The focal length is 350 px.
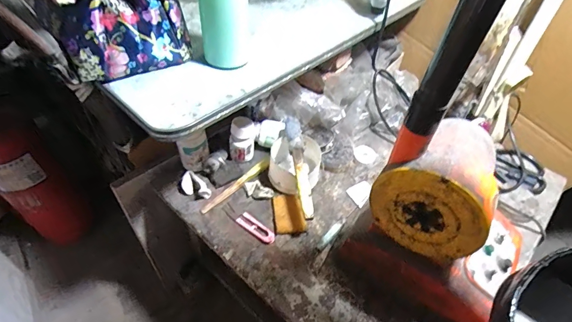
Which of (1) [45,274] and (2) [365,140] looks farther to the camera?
(1) [45,274]

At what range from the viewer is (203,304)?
0.807 metres

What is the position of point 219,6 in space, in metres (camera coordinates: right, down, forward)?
(-0.090, -0.211, 0.484)

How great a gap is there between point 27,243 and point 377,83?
949 mm

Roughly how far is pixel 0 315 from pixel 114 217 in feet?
1.192

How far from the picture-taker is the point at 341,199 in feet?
1.994

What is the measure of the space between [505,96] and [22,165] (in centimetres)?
95.3

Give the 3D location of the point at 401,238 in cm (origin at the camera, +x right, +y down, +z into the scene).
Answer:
(14.7, 9.8, 43.1)

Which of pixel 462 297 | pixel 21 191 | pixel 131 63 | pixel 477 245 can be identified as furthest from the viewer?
pixel 21 191

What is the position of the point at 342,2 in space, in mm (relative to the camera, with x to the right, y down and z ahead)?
(114, -315, 694)

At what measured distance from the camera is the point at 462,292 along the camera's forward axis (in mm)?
419

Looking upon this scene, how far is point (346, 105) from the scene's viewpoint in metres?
0.677

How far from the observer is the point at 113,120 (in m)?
0.571

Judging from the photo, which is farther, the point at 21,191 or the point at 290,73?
the point at 21,191

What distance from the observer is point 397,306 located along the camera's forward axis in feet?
1.577

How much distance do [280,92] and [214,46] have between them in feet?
0.450

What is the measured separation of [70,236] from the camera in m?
0.949

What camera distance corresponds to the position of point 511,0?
0.551m

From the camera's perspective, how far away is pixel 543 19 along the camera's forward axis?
55.8cm

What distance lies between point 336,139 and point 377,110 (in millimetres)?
108

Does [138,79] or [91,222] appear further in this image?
[91,222]

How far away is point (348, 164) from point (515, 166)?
12.90 inches

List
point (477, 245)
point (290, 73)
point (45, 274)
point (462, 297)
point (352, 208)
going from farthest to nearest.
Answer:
1. point (45, 274)
2. point (352, 208)
3. point (290, 73)
4. point (462, 297)
5. point (477, 245)
